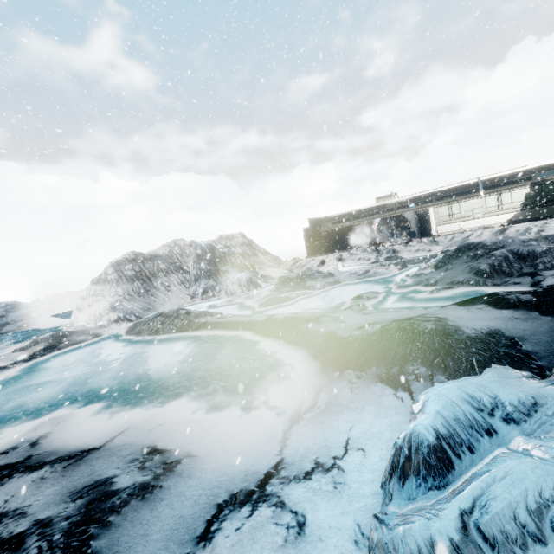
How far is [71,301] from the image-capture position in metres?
49.3

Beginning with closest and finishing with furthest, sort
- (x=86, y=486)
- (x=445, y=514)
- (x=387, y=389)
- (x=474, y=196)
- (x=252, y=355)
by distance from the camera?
1. (x=445, y=514)
2. (x=86, y=486)
3. (x=387, y=389)
4. (x=252, y=355)
5. (x=474, y=196)

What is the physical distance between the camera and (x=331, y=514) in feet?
9.57

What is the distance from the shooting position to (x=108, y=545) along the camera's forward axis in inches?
118

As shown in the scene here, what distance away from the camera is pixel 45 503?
3744 mm

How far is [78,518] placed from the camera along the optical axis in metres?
3.35

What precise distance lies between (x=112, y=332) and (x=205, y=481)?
49.9 feet

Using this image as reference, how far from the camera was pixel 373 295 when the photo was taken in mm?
12312

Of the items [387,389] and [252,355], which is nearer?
[387,389]

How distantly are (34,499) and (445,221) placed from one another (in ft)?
100

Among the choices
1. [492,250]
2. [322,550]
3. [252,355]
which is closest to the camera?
[322,550]

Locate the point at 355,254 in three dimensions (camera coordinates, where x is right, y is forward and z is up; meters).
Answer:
(7.62, 26.94, 2.15)

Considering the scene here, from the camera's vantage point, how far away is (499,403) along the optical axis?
10.5 feet

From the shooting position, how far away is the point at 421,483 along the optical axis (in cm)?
286

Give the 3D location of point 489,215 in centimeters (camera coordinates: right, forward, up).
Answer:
(1854, 2417, 540)

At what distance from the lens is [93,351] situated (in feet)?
44.8

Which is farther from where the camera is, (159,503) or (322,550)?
(159,503)

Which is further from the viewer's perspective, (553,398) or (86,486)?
(86,486)

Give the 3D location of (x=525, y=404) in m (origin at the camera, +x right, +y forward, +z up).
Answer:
(2.78, 3.10, -1.43)

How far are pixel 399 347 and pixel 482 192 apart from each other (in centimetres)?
2577

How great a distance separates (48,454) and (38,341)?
13.0m

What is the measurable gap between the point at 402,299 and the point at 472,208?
756 inches

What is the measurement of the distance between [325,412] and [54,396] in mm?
9192
